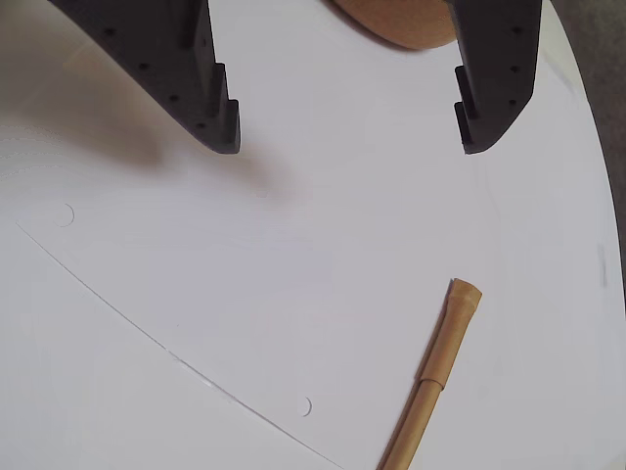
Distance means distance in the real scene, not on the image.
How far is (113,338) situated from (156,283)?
2.9 centimetres

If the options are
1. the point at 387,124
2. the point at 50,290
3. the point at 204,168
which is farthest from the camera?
the point at 387,124

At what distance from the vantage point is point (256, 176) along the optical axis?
6.55 inches

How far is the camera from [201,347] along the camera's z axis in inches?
5.05

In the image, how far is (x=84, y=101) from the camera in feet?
0.446

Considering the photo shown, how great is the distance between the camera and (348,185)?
195 mm

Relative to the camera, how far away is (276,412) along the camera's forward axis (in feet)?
0.445

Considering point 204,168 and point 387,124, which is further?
point 387,124

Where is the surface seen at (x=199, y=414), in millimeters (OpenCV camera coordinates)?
(-52, 88, 117)

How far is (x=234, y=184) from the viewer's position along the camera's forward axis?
0.159m

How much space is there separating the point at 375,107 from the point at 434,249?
0.141 m

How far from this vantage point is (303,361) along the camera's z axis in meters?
0.148

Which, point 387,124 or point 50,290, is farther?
point 387,124

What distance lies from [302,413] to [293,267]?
0.085 metres

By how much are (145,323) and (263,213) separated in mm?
89

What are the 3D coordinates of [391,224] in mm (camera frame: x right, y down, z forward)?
(73, -8, 204)

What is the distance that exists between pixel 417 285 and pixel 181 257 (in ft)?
0.586

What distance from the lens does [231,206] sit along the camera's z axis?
155mm

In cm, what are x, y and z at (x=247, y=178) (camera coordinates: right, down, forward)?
(-4.0, -3.8, 16.4)

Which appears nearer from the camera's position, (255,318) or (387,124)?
(255,318)

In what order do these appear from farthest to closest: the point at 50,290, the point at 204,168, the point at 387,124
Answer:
the point at 387,124 → the point at 204,168 → the point at 50,290

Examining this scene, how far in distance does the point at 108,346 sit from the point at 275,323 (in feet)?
0.269

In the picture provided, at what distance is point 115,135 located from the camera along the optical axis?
138mm
